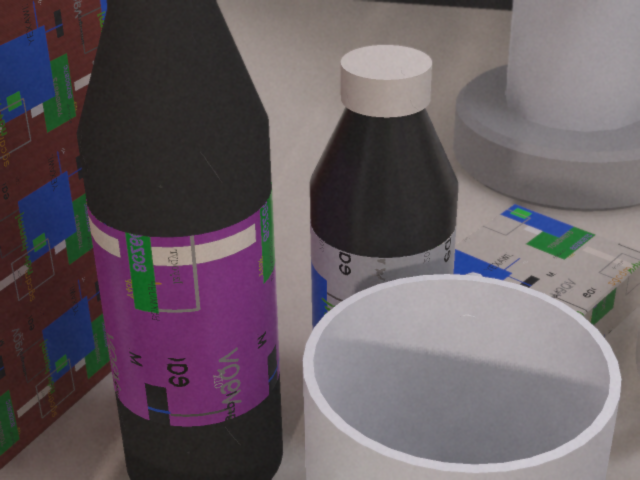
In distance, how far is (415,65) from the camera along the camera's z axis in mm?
343

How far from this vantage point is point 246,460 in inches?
14.71

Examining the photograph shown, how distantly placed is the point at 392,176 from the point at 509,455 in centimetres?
10.7

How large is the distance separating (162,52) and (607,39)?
0.303 metres

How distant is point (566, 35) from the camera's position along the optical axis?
20.99 inches

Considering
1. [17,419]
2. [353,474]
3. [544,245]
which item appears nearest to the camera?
[353,474]

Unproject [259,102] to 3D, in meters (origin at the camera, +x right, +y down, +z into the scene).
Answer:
(-0.019, -0.043, 0.327)

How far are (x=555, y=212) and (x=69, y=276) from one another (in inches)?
10.54

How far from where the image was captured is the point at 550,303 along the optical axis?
1.072ft

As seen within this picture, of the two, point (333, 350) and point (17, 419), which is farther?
point (17, 419)

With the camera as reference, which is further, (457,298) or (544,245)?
(544,245)

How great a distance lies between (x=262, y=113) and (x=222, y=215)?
1.36 inches

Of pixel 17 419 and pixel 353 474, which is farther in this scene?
pixel 17 419

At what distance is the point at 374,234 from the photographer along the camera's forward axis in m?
0.351

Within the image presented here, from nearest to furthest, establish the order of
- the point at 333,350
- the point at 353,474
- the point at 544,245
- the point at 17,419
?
the point at 353,474, the point at 333,350, the point at 17,419, the point at 544,245

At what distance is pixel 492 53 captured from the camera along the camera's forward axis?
74.4 centimetres

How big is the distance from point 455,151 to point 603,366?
0.307m

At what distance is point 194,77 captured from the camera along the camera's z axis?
11.91 inches

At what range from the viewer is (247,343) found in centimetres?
34.9

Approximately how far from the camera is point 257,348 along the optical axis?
0.355 m

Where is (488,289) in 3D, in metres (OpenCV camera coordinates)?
(0.054, 0.016, 0.338)

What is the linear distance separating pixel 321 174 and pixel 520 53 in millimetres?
239

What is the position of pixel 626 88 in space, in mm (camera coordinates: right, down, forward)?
(159, -79, 548)
